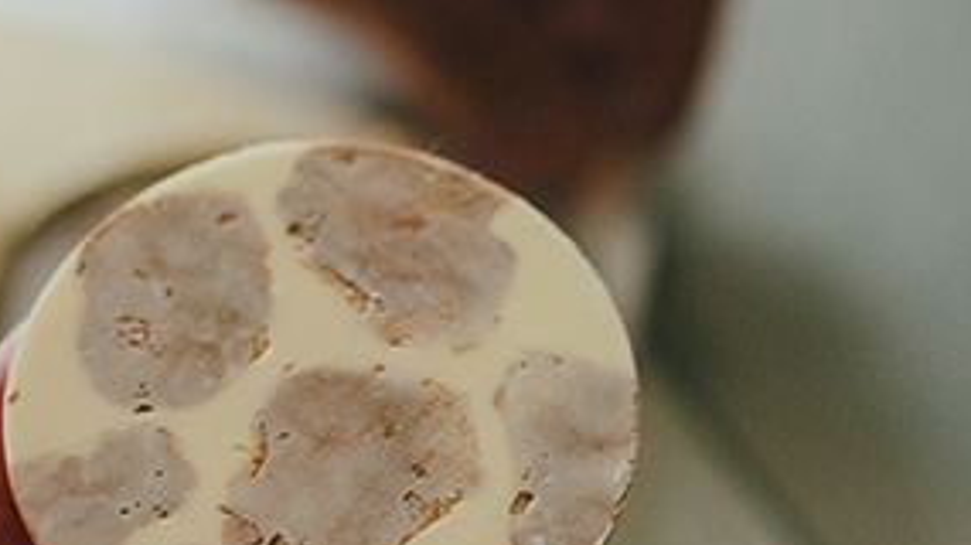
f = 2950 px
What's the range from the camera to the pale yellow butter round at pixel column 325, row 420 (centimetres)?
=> 34.6 cm.
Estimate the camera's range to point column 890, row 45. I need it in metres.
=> 0.497 m.
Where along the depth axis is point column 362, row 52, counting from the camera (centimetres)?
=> 48.9 cm.
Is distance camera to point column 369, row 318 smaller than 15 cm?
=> No.
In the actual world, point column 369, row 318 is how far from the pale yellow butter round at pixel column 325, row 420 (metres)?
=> 0.013 m.
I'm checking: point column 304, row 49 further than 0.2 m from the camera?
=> Yes.
